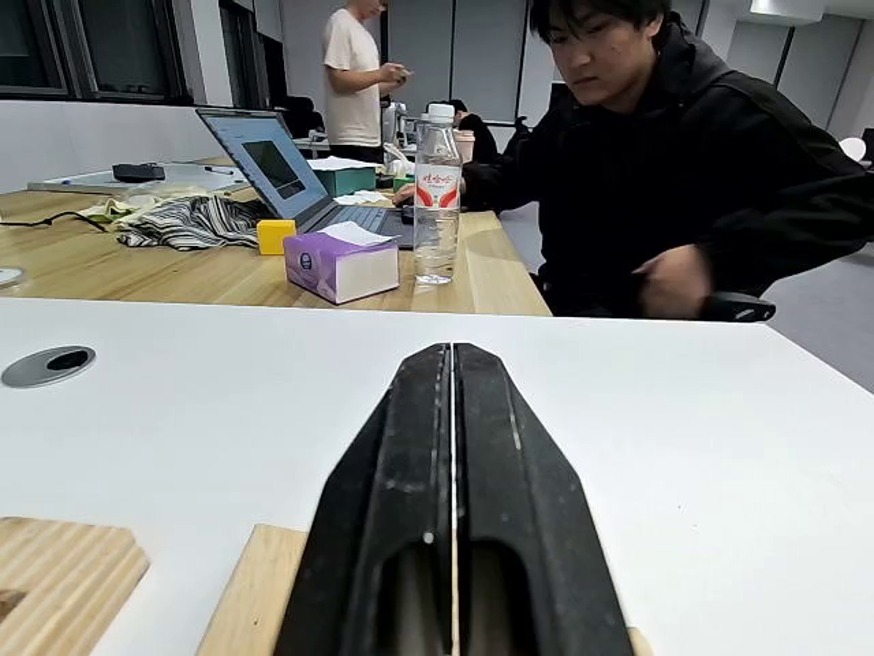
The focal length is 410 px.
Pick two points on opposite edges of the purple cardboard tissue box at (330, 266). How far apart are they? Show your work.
Actual size ≈ 15.4 cm
Opposite edges: (288, 277), (398, 249)
Apparent size = √((398 − 288)² + (277 − 249)²) = 114 px
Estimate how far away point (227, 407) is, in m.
0.301
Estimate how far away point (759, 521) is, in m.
0.244
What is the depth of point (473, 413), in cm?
6.8
